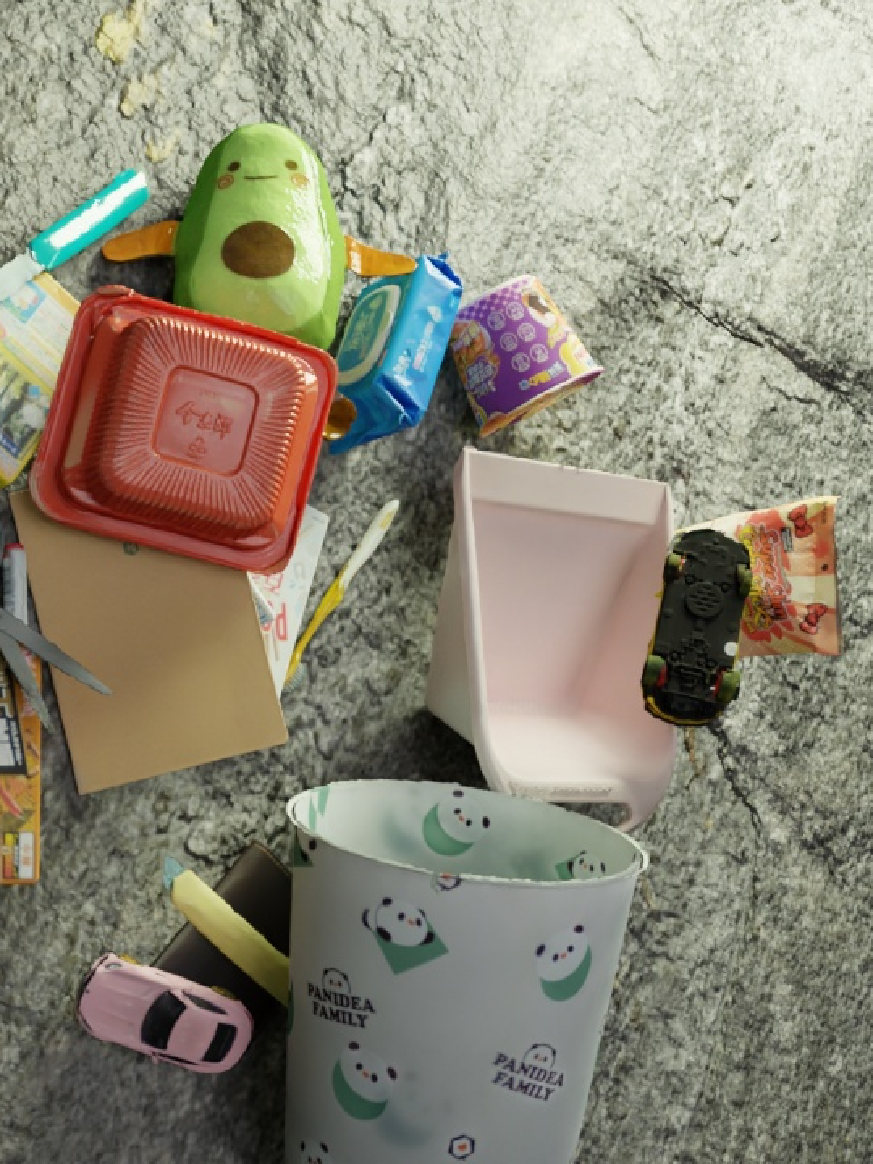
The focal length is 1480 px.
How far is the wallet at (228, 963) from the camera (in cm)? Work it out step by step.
Opposite edges: (252, 844), (215, 1071)
Physical span ≈ 15.9 cm
Span in the image = √((252 - 215)² + (1071 - 844)²) = 230 px
Depth = focal length · physical span / span in the image = 1480 · 15.9 / 230 = 102.3 cm
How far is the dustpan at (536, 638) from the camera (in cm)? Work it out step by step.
Opposite edges: (551, 463), (551, 803)
Physical span ≈ 25.6 cm
Span in the image = 803 - 463 = 340 px
Depth = focal length · physical span / span in the image = 1480 · 25.6 / 340 = 111.4 cm
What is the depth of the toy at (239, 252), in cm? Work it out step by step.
Opposite edges: (192, 186), (332, 339)
Physical span ≈ 15.0 cm
Span in the image = √((332 - 192)² + (339 - 186)²) = 207 px
Depth = focal length · physical span / span in the image = 1480 · 15.0 / 207 = 107.2 cm
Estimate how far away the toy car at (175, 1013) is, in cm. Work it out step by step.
Opposite edges: (81, 985), (248, 1046)
Physical span ≈ 11.5 cm
Span in the image = √((248 - 81)² + (1046 - 985)²) = 178 px
Depth = focal length · physical span / span in the image = 1480 · 11.5 / 178 = 95.6 cm
